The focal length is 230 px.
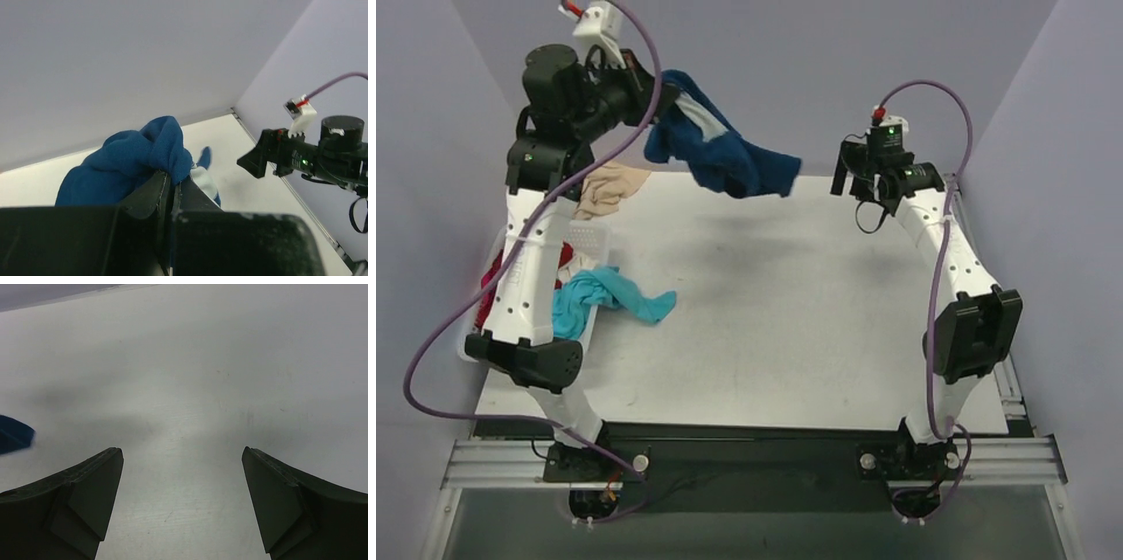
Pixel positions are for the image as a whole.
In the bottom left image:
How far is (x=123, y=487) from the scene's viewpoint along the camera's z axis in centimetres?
39.0

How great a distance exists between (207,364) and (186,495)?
22.2cm

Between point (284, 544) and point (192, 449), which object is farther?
point (192, 449)

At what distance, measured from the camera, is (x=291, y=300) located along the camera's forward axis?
364mm

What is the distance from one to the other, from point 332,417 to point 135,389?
1.060 feet

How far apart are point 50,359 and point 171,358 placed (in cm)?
22.6

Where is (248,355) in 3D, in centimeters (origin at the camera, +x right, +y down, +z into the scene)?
(10.7, -10.7, 37.0)

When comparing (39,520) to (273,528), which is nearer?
(39,520)

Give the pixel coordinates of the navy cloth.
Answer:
(14, 439)

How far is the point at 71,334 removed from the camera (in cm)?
40.8

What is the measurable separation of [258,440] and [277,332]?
0.18 meters

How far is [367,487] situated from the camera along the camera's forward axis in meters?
0.34

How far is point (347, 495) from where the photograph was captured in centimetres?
6.8

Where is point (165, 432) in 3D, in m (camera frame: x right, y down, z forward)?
(-0.029, 0.018, 0.384)

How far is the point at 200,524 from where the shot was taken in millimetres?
373

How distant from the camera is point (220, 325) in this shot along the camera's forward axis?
0.38 meters

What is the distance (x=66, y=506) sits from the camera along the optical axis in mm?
79

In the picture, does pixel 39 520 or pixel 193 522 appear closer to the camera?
pixel 39 520
